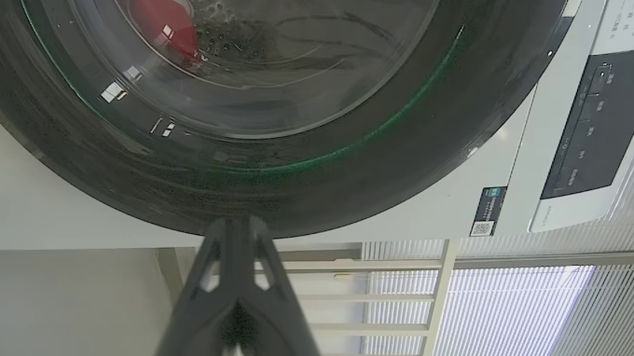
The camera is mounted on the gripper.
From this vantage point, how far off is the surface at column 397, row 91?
42.0 cm
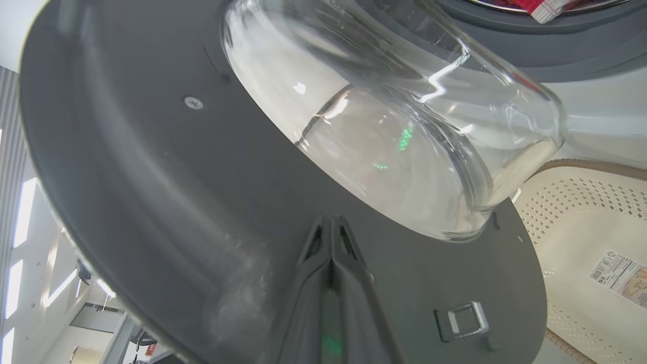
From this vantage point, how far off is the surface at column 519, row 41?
28.5 cm
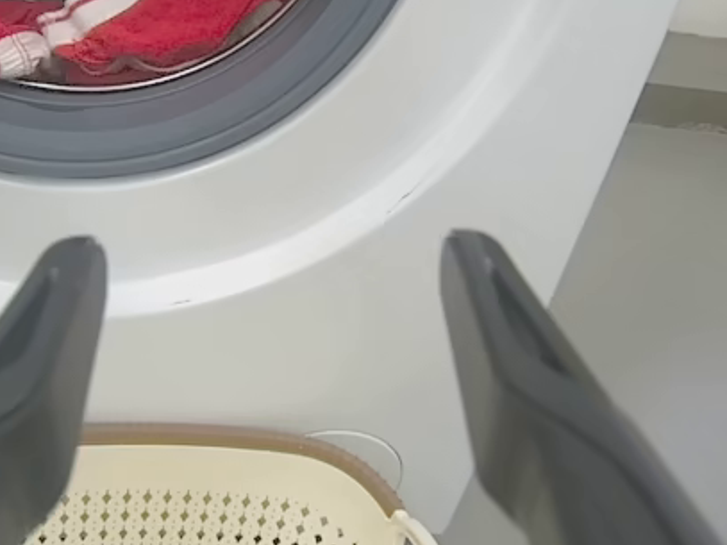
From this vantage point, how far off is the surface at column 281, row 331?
52.5 cm
